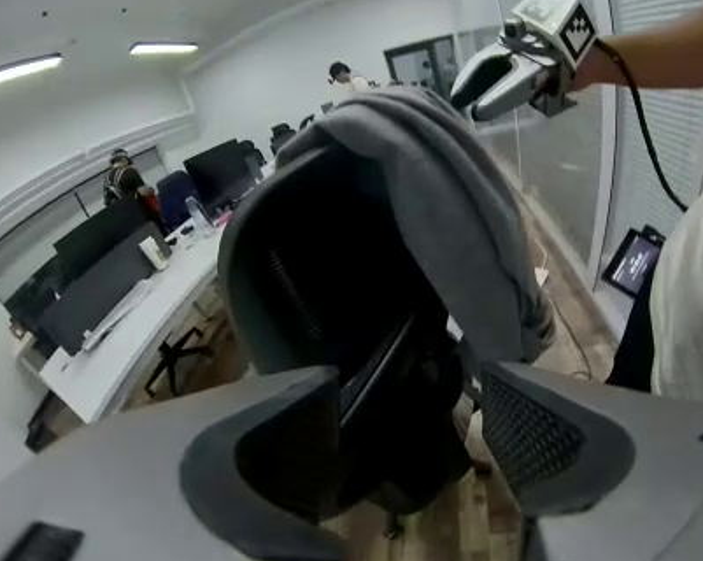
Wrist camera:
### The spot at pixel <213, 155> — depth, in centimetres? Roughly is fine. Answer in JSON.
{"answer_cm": 188}

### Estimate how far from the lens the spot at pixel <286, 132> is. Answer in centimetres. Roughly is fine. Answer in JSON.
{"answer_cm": 453}

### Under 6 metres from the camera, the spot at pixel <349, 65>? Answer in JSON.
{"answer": true}

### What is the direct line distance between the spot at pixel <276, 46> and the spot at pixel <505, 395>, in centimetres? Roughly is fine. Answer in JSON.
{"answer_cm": 563}

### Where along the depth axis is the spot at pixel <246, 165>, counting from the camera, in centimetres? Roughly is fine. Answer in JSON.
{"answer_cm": 225}

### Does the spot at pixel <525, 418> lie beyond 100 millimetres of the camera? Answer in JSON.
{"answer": false}

